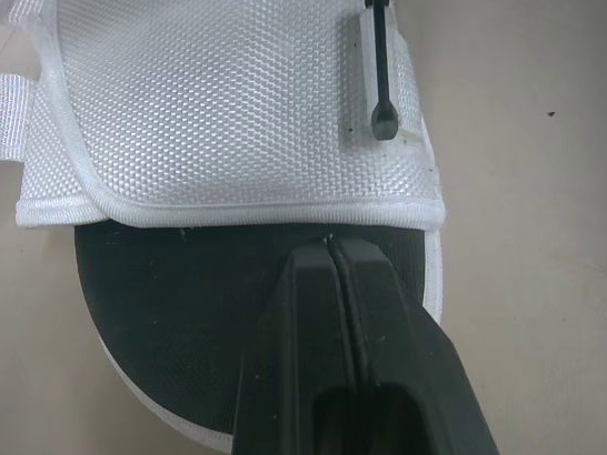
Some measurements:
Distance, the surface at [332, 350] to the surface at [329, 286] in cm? 1.2 centimeters.
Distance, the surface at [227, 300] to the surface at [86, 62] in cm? 8.2 centimeters.
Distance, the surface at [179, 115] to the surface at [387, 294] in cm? 6.9 centimeters.
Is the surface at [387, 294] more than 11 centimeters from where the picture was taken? No.
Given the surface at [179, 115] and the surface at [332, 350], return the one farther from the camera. The surface at [179, 115].
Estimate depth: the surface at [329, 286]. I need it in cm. 6.8 centimeters.
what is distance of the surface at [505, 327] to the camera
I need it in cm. 11.3 centimeters.
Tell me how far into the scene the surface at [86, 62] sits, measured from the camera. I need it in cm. 12.4 centimeters.
